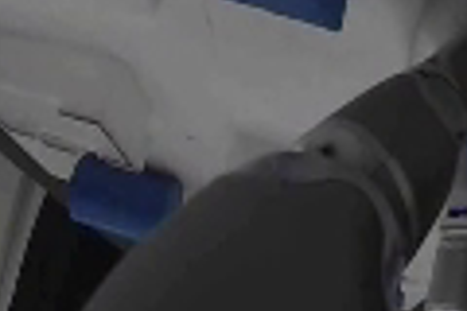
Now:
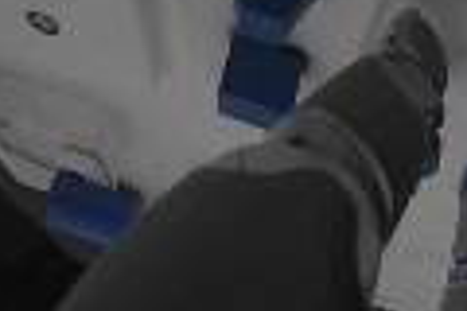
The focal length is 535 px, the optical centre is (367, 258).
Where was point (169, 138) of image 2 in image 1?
[194, 97]
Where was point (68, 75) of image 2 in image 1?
[53, 15]
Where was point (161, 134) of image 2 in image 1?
[184, 92]
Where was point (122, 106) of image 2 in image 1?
[130, 55]
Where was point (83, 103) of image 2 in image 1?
[83, 55]
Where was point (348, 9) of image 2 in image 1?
out of view
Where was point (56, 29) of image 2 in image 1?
out of view
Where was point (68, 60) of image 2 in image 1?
out of view
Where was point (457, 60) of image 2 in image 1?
out of view
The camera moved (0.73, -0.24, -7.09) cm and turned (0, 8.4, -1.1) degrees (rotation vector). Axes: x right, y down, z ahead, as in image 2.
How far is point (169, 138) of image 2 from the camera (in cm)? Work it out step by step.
Match in image 1: (194, 97)
Lens distortion: too large to triangulate
Depth by eye ≈ 24.5 cm
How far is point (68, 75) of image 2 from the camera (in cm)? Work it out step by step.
Match in image 1: (53, 15)
Lens distortion: too large to triangulate
Depth by eye ≈ 20.3 cm
